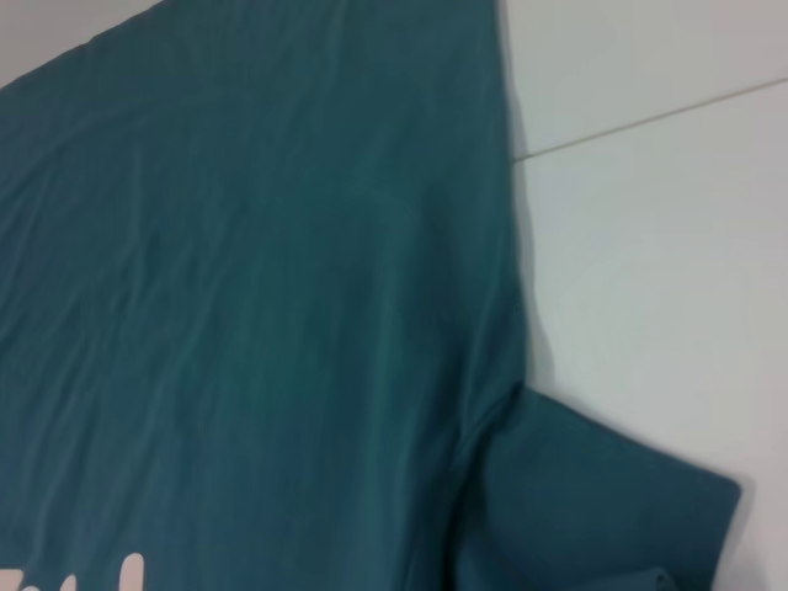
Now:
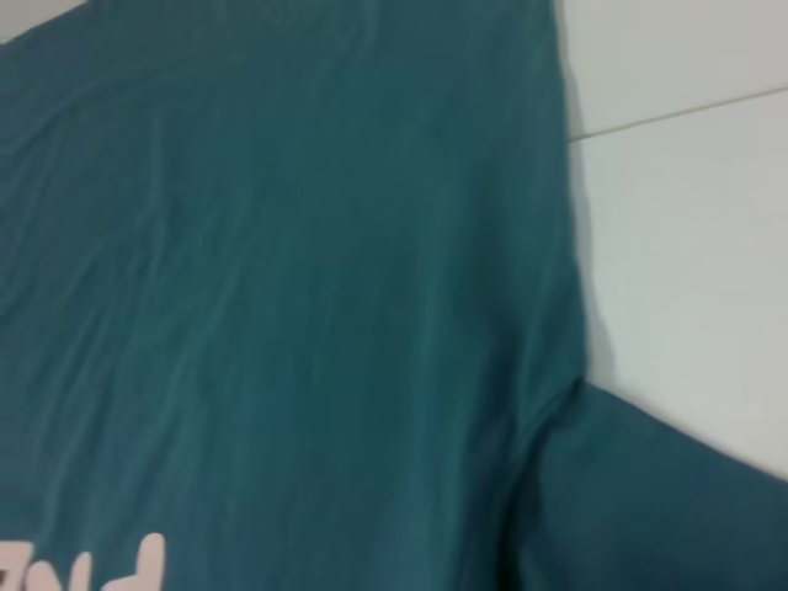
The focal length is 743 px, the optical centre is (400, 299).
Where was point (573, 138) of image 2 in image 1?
[517, 158]
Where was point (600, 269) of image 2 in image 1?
[540, 280]
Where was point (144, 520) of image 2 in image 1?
[126, 540]
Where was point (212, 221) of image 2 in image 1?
[188, 254]
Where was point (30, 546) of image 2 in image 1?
[20, 573]
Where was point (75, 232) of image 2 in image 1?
[62, 271]
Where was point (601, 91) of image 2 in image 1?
[542, 113]
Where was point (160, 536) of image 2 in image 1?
[140, 555]
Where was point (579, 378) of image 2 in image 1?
[519, 383]
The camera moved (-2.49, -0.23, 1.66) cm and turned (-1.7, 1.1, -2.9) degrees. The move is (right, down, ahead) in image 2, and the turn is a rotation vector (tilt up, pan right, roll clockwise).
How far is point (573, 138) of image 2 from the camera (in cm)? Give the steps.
Match in image 1: (517, 158)
Lens distortion: small
With the camera's turn undone = (517, 158) rotated by (1.7, -1.1, 2.9) degrees = (511, 141)
Disparity in x = 511 - 573 = -62 px
Pixels from centre = 511 - 400 = 111 px
Depth = (focal length × move right - pixels from centre × move ahead) / disparity = (743 × (-2.49) - 111 × 1.66) / (-62) = (-1850.07 - 184.26) / (-62) = -2034.33 / (-62) = 32.8 cm
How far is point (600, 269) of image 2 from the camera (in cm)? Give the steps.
Match in image 1: (540, 280)
Lens distortion: small
With the camera's turn undone = (540, 280) rotated by (1.7, -1.1, 2.9) degrees = (527, 265)
Disparity in x = 527 - 600 = -73 px
Pixels from centre = 527 - 400 = 127 px
Depth = (focal length × move right - pixels from centre × move ahead) / disparity = (743 × (-2.49) - 127 × 1.66) / (-73) = (-1850.07 - 210.82) / (-73) = -2060.89 / (-73) = 28.2 cm
